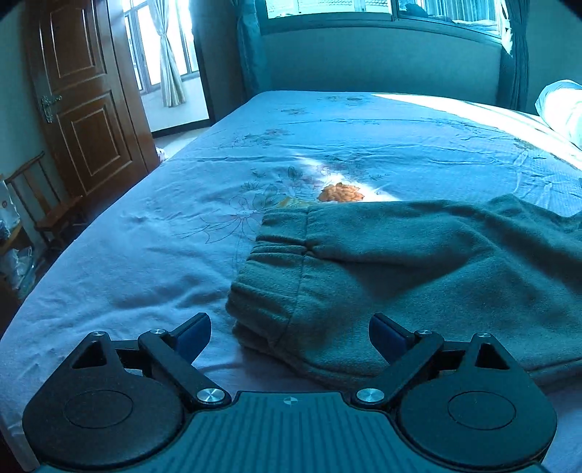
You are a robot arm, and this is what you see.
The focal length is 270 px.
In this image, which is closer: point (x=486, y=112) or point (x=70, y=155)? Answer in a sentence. When point (x=486, y=112) and point (x=70, y=155) are compared by distance to the camera, the closer is point (x=486, y=112).
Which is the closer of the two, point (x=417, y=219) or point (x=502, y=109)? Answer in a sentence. Measured from the camera, the closer of point (x=417, y=219) and point (x=502, y=109) is point (x=417, y=219).
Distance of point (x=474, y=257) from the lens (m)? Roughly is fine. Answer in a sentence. From the viewpoint of this photo, point (x=474, y=257) is 0.21 m away.
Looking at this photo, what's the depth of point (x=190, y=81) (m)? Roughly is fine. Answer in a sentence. From where the picture was taken, point (x=190, y=81) is about 2.75 m away.
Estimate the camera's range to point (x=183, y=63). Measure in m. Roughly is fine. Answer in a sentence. From the lens, point (x=183, y=63) is about 2.64 m away.
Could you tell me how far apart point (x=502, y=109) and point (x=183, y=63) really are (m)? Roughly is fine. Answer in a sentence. Measured point to point, point (x=502, y=109) and point (x=183, y=63) are 3.42 m apart.
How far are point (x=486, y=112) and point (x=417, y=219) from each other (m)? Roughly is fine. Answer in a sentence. Point (x=417, y=219) lies at a distance from point (x=486, y=112) of about 0.92 m.
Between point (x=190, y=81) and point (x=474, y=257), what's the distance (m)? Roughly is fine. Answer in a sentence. From point (x=190, y=81) to point (x=474, y=257) it is 3.62 m.
